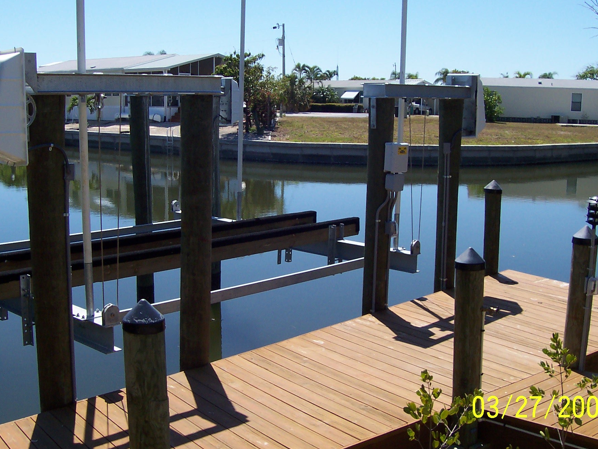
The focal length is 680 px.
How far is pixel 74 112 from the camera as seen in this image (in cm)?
3401

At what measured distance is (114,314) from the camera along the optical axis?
4.81 metres

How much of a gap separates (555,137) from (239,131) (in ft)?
83.6

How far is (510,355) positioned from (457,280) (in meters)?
1.51

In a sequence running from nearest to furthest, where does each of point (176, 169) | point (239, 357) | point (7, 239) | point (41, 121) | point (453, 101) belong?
point (41, 121), point (239, 357), point (453, 101), point (7, 239), point (176, 169)

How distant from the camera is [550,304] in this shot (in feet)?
22.2

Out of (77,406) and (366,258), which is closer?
(77,406)

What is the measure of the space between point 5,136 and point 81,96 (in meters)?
0.89

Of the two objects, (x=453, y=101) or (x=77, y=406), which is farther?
(x=453, y=101)

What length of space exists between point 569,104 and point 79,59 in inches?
1646

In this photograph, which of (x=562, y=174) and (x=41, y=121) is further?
(x=562, y=174)

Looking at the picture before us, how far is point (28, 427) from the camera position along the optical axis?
13.4 ft

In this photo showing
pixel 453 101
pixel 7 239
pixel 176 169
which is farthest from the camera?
pixel 176 169

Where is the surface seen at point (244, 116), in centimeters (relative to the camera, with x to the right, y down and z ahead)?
(-247, -491, 3063)

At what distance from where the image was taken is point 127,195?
19.6 metres

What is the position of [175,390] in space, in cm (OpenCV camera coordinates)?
(-85, 114, 468)

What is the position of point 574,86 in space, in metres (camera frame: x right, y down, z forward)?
(17.24, -8.68, 42.07)

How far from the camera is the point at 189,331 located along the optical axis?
197 inches

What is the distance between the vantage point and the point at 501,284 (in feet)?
24.3

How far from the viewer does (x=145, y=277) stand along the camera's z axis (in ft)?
28.8

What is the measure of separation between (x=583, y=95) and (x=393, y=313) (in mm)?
39925

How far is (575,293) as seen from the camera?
502 centimetres

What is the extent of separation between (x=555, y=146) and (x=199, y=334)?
26.5 meters
